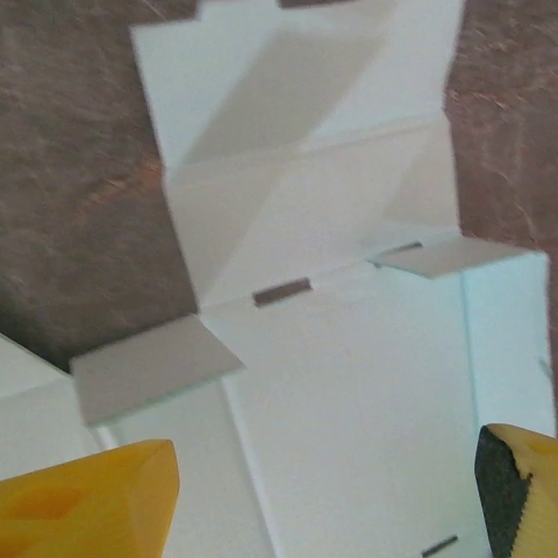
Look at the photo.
the sheet at pixel (337, 384) forward separation from the jaw tips along the approach axis	6.7 centimetres
the sheet at pixel (337, 384) side-to-side offset relative to the gripper	right by 0.4 centimetres
